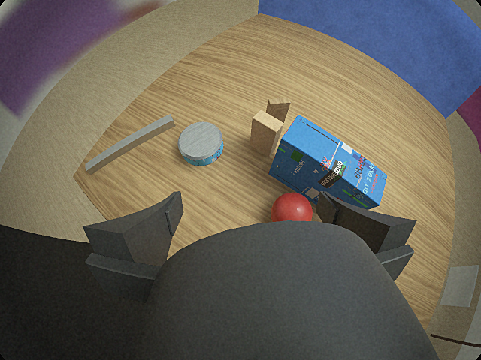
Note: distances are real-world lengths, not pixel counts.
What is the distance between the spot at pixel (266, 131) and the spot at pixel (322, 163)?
4 inches.
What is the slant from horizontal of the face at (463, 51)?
90°.
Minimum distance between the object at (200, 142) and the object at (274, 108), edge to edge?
4 inches.
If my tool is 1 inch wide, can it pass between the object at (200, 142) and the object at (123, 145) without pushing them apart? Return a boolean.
True
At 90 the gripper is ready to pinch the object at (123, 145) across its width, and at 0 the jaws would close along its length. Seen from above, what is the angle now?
28°.
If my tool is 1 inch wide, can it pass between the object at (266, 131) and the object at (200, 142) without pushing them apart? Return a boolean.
True
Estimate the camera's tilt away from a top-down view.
20°.
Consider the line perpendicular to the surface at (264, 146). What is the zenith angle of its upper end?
90°.
